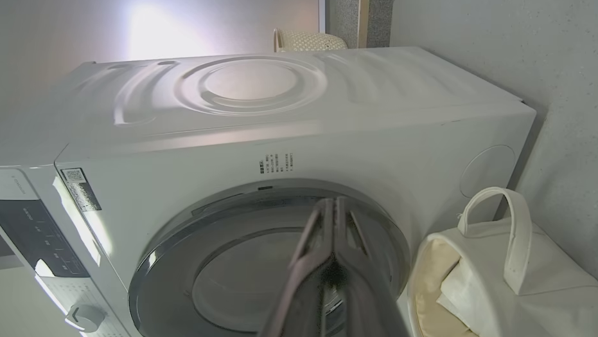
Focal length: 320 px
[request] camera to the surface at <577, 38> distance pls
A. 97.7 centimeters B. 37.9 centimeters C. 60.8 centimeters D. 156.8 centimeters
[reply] B
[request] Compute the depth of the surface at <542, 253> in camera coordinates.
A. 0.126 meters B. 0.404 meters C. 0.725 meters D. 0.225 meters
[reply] B
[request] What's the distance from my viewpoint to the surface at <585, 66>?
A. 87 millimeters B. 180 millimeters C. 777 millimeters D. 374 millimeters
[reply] D
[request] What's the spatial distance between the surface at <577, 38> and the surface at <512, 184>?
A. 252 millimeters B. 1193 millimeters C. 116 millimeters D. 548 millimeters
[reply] A
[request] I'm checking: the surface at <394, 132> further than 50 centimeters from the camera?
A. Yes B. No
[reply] B
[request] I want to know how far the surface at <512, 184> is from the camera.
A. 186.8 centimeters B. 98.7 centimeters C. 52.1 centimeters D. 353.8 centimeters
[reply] C
